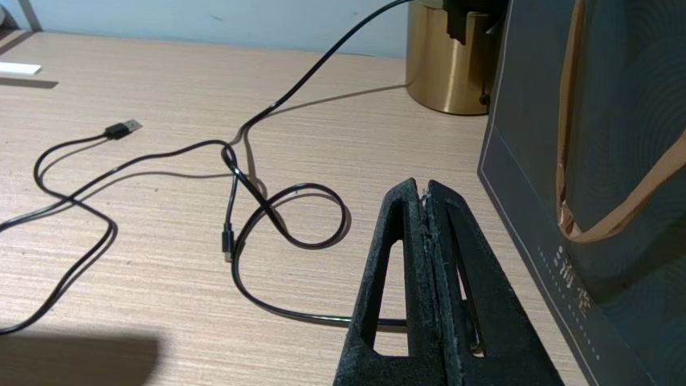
Prompt: Range to point <183, 87>?
A: 0.572 meters
B: 0.976 meters
Response: A

Prompt: Depth reading at point <418, 121>?
A: 0.146 meters
B: 0.514 meters
C: 0.222 meters
D: 0.338 meters
Response: B

Prompt: Estimate how far point <666, 250> lies from point <418, 121> in the physical scene.
A: 0.145 meters
B: 0.316 meters
Response: B

Prompt: In this image, which is closer: point <666, 250> or point <288, 27>?
A: point <288, 27>
B: point <666, 250>
Response: B

Prompt: Camera distance of point <310, 204>?
A: 0.979 meters
B: 0.646 meters
C: 0.427 meters
Response: C

Prompt: Range to point <132, 334>?
A: 0.336 meters
B: 0.688 meters
Response: A

Prompt: Work out how far point <187, 315> is from the camera's viewpoint.
A: 0.346 meters
B: 0.516 meters
Response: A

